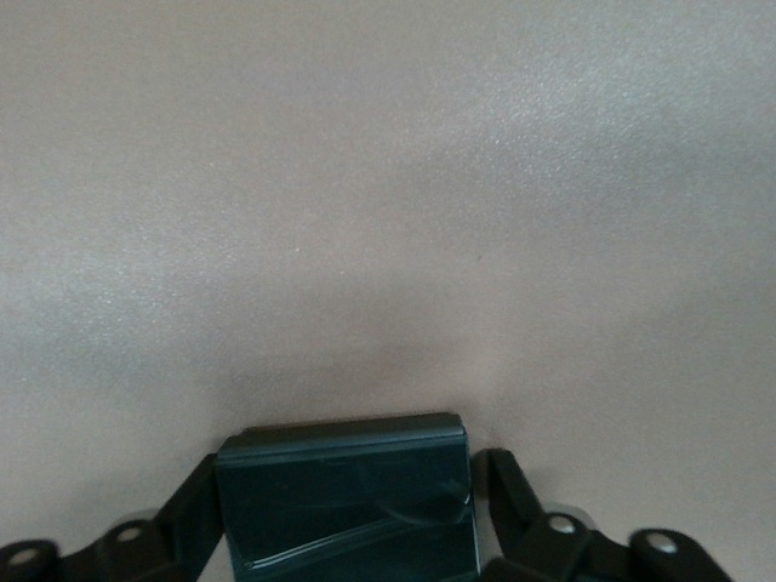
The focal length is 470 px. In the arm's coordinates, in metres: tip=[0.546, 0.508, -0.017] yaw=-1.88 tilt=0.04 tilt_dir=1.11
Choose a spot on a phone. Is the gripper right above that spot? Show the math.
Phone: at (346, 511)
Where the gripper would land: (360, 463)
Error right in the image ~ 0.000 m
Error up in the image ~ 0.004 m
Image right, in the arm's axes = (cos(yaw), sin(yaw)) = (cos(-1.88), sin(-1.88)) = (-0.304, -0.953)
Image up, in the arm's axes = (-sin(yaw), cos(yaw)) = (0.953, -0.304)
Move = error right * image right + error up * image up = 0.000 * (-0.304, -0.953) + 0.004 * (0.953, -0.304) = (0.004, -0.001) m
Goal = tip + move = (0.546, 0.508) + (0.004, -0.001) = (0.550, 0.507) m
Distance to move = sqrt(0.004**2 + (-0.001)**2) = 0.004 m
Lined up (within 0.02 m)? 0.004 < 0.02, so yes
